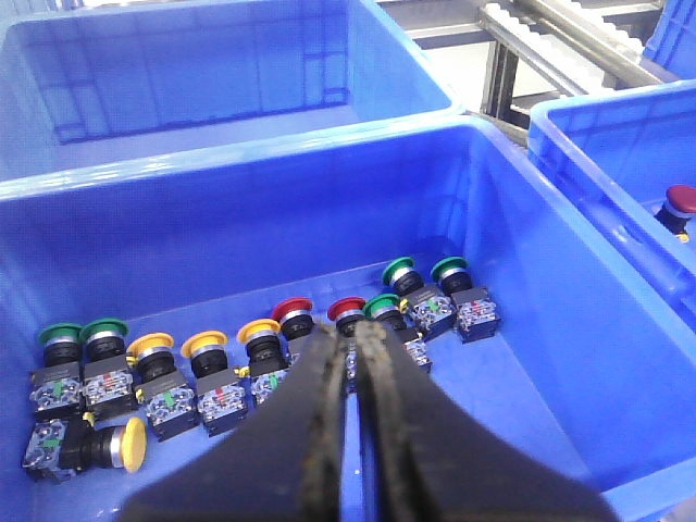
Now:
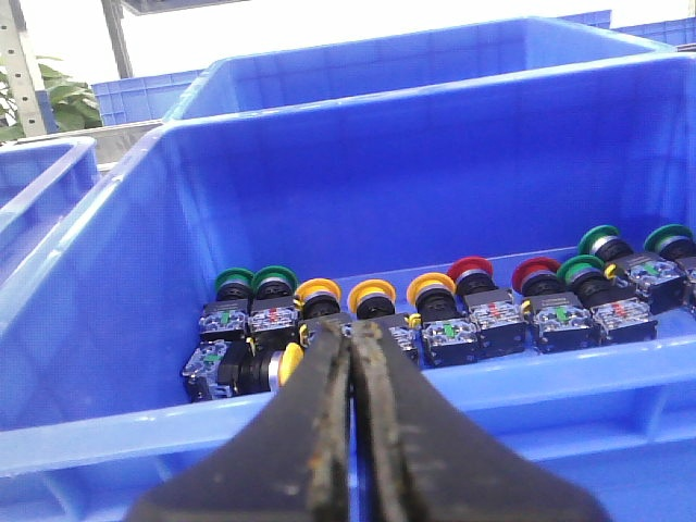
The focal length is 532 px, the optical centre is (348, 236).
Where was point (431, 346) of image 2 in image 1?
[259, 402]
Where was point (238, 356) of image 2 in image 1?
[78, 436]
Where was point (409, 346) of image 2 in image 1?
[240, 404]
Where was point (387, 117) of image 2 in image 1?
[210, 182]
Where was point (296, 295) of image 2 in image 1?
[129, 352]
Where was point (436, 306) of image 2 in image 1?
[263, 355]
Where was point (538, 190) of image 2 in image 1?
[352, 227]
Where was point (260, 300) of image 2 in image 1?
[92, 363]
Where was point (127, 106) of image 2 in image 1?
out of view
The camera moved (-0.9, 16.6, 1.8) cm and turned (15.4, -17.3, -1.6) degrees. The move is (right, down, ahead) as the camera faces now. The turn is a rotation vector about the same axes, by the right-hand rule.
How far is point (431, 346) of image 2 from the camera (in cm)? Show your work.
In image 1: (259, 402)
Lens distortion: small
Corrected for the turn = (259, 402) rotated by (-15.4, 17.3, 1.6) degrees = (413, 576)
Shift in y = 576 - 346 = 230 px
Pixels from centre = 576 - 236 = 340 px
Depth = (focal length · move down - pixels from centre · move ahead) / shift = (532 · 16.6 - 340 · 1.8) / 230 = (8831.2 - 612) / 230 = 8219.2 / 230 = 35.7 cm
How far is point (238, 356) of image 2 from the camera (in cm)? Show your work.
In image 1: (78, 436)
Lens distortion: small
Corrected for the turn = (78, 436) rotated by (-15.4, 17.3, 1.6) degrees = (228, 583)
Shift in y = 583 - 356 = 227 px
Pixels from centre = 583 - 236 = 347 px
Depth = (focal length · move down - pixels from centre · move ahead) / shift = (532 · 16.6 - 347 · 1.8) / 227 = (8831.2 - 624.6) / 227 = 8206.6 / 227 = 36.2 cm
